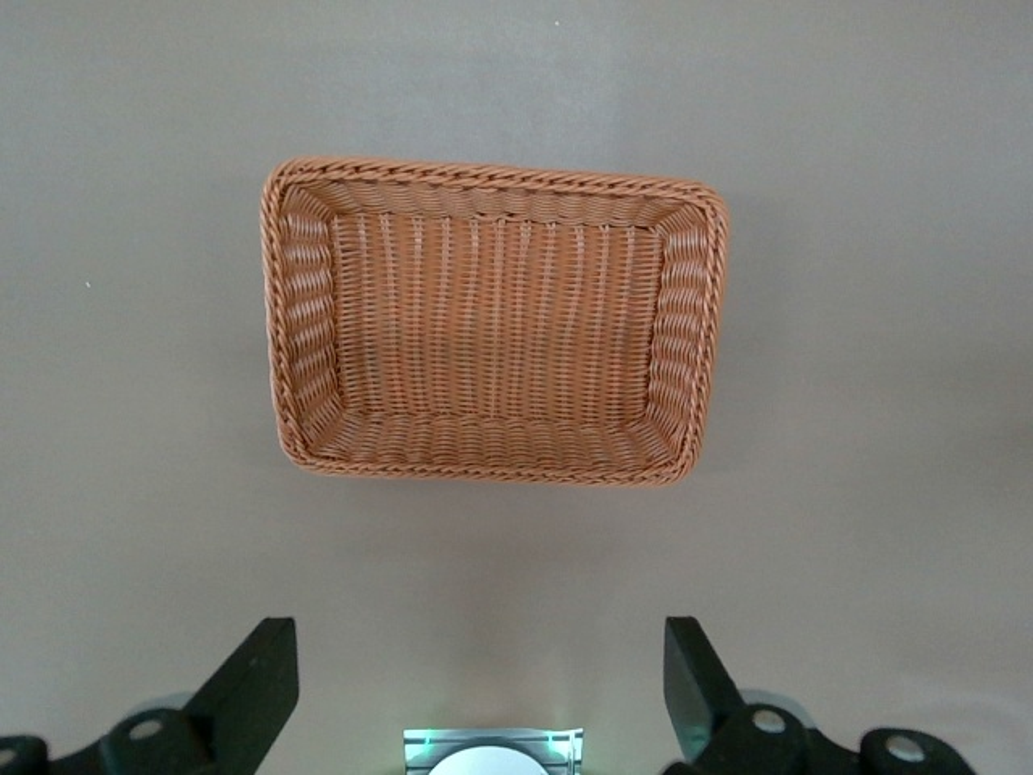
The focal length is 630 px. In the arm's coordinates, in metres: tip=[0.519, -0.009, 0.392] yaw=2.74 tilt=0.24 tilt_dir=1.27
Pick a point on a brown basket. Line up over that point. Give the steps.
Brown basket: pixel (478, 322)
Going straight down, the gripper lands at: (497, 320)
Offset right in the image ~ -0.016 m
Offset up in the image ~ -0.001 m
Image right, in the arm's axes = (cos(yaw), sin(yaw)) = (cos(2.74), sin(2.74)) = (-0.920, 0.391)
Image up, in the arm's axes = (-sin(yaw), cos(yaw)) = (-0.391, -0.920)
Move = offset right * image right + offset up * image up = -0.016 * (-0.920, 0.391) + (-0.001) * (-0.391, -0.920) = (0.015, -0.005) m
Target = tip + move = (0.519, -0.009) + (0.015, -0.005) = (0.534, -0.014) m
Distance to move = sqrt(0.015**2 + (-0.005)**2) = 0.016 m
Lined up before moving (within 0.02 m)? 0.016 < 0.02, so yes
